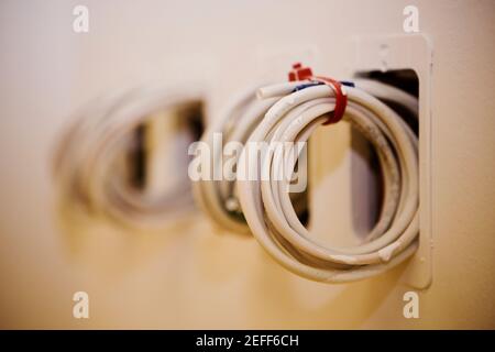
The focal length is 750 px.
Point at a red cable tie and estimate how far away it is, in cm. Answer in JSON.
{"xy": [329, 81], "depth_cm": 32.9}
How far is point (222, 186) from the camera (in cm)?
38.0
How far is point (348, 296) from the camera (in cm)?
39.0
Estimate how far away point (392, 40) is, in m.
0.34
